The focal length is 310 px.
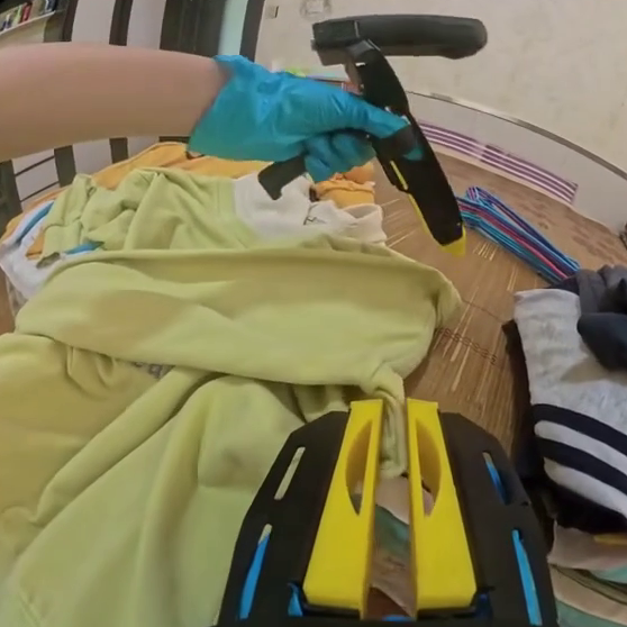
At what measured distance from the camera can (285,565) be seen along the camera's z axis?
0.053 metres

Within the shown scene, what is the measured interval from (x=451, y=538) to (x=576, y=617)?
11.53 inches

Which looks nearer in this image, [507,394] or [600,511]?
[600,511]

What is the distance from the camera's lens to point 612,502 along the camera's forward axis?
3.45 inches

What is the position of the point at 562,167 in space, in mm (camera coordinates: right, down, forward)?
(1499, -1081, 1579)

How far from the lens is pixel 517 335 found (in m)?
0.391

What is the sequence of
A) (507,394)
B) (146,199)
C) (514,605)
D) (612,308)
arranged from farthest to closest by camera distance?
(146,199) > (507,394) > (612,308) > (514,605)

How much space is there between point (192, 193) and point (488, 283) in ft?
1.791

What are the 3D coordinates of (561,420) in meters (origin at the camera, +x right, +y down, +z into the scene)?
(0.161, 0.062, 0.154)

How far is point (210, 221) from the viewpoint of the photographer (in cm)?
49.3

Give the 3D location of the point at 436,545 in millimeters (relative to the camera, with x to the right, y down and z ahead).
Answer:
(26, 50, 52)

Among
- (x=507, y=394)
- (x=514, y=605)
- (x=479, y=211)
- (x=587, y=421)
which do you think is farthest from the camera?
(x=479, y=211)

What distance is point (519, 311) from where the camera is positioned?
0.340 m

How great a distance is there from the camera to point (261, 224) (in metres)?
0.482

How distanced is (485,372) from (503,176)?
2.063 m

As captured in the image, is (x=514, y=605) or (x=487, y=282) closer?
(x=514, y=605)

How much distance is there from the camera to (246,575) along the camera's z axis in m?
0.052

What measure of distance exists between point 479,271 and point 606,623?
0.579m

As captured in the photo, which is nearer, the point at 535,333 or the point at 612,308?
the point at 612,308

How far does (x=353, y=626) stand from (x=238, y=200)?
577 mm

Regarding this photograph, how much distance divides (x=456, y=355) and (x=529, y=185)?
6.793 feet

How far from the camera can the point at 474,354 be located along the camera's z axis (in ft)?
1.150

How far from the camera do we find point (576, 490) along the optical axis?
0.111 meters
